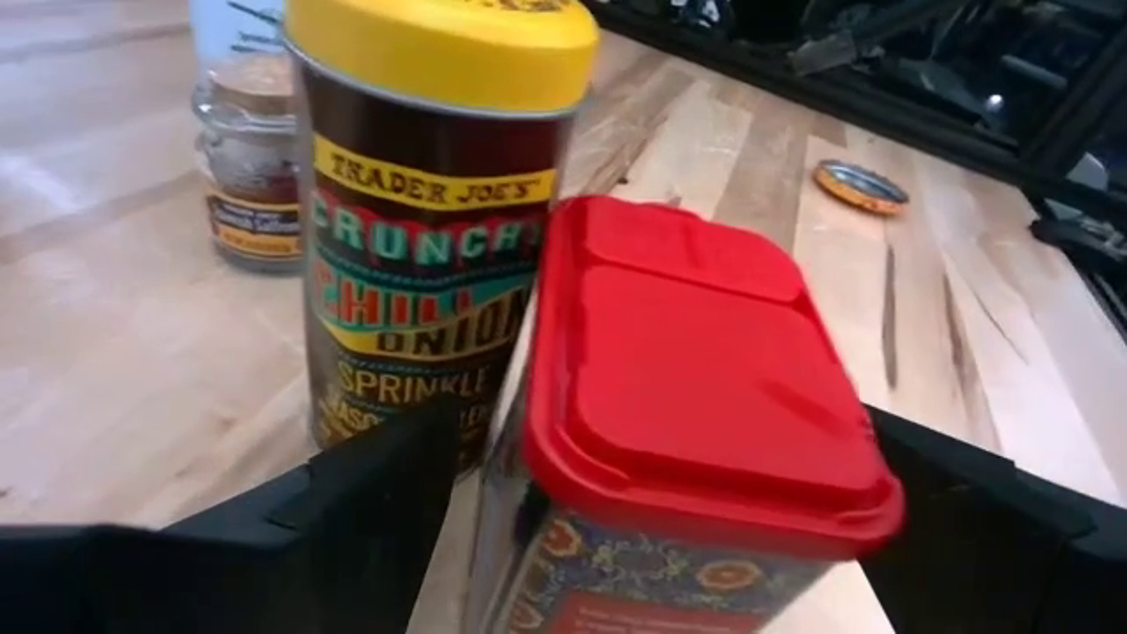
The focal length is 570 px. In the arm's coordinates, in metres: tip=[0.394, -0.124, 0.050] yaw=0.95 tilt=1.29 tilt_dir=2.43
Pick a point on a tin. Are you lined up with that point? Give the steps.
Tin: at (694, 381)
Spot straight below the gripper: (620, 422)
Offset right in the image ≈ -0.004 m
Offset up in the image ≈ -0.025 m (measured parallel to the ground, though from here the point appears above the landing spot)
Image right, in the arm's axes = (cos(yaw), sin(yaw)) = (cos(0.95), sin(0.95)) = (0.582, 0.813)
Image up, in the arm's axes = (-sin(yaw), cos(yaw)) = (-0.813, 0.582)
Move = offset right × image right + offset up × image up = -0.004 × (0.582, 0.813) + (-0.025) × (-0.813, 0.582) = (0.018, -0.018) m
Goal = tip + move = (0.394, -0.124) + (0.018, -0.018) = (0.412, -0.142) m
Distance to move = √(0.018² + (-0.018)²) = 0.025 m
Lined up (within 0.02 m)? 0.025 ≥ 0.02, so no
